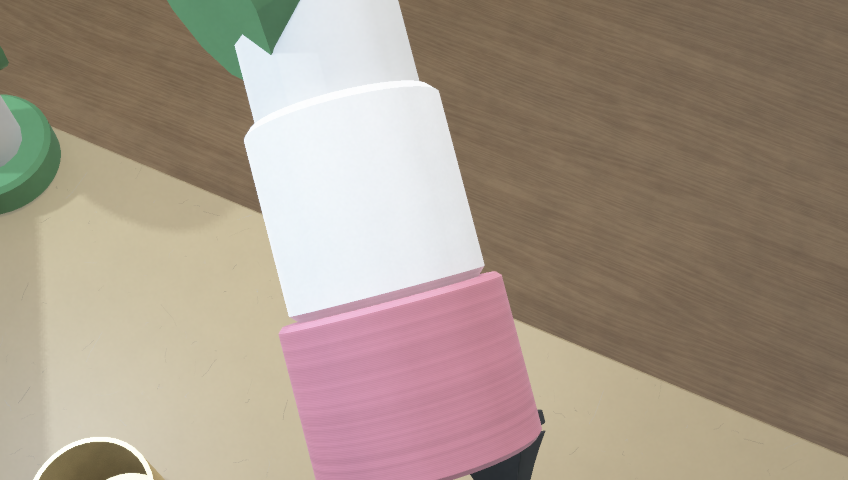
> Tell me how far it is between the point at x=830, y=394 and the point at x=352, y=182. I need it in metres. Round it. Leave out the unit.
1.27
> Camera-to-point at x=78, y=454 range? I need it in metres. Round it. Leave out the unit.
0.60
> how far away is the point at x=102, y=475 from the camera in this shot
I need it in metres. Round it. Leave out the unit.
0.65
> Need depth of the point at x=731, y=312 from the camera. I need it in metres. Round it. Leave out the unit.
1.42
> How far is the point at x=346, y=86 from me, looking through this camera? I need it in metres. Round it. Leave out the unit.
0.30
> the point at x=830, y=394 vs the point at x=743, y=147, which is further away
point at x=743, y=147
